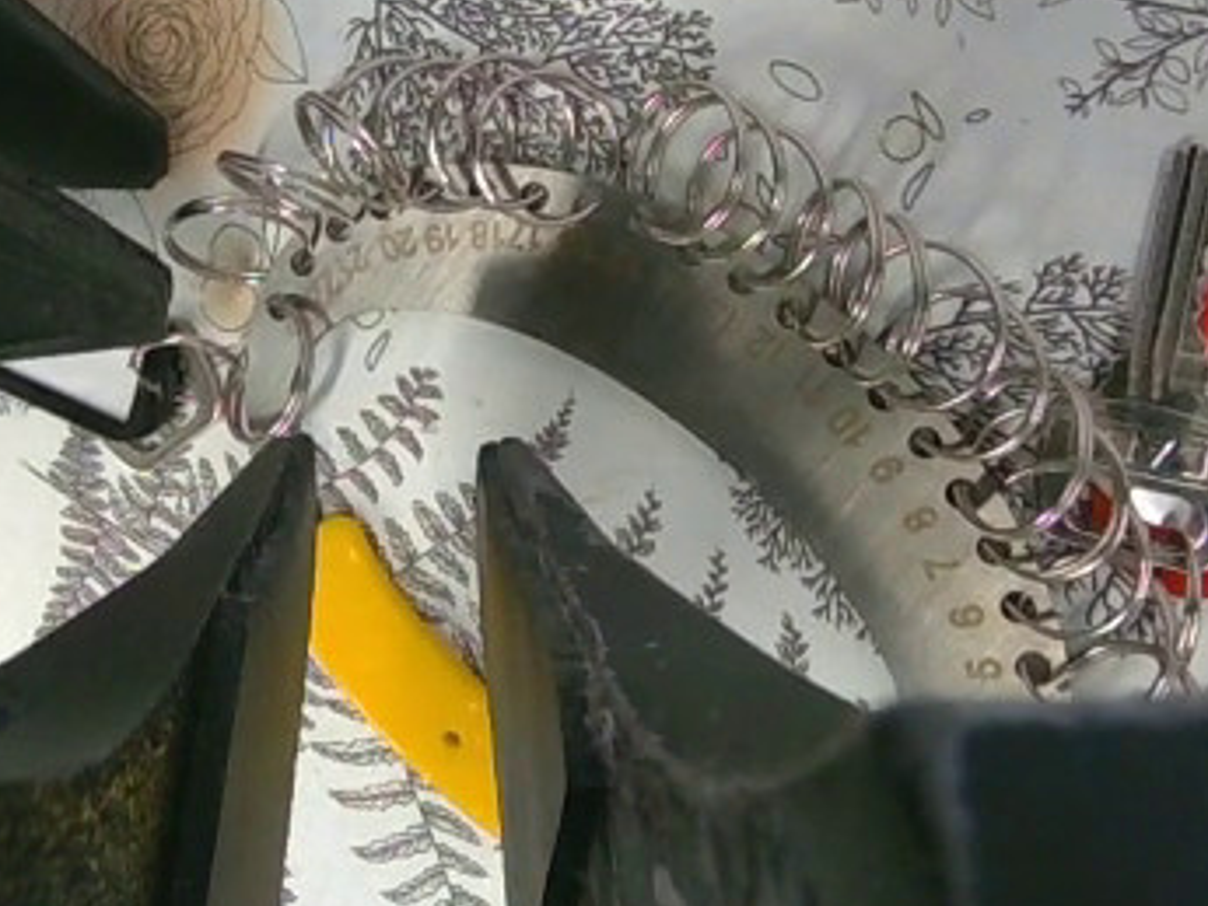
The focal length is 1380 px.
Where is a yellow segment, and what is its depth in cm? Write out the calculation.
Pixel: (404, 676)
Edges: (365, 712), (449, 649)
Apparent size = √((449 - 365)² + (712 - 649)²) = 105 px
True size ≈ 1.7 cm
Depth = focal length × true size / apparent size = 1380 × 1.7 / 105 = 22.3 cm
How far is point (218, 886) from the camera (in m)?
0.07
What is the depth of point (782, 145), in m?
0.19
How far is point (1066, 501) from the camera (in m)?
0.18
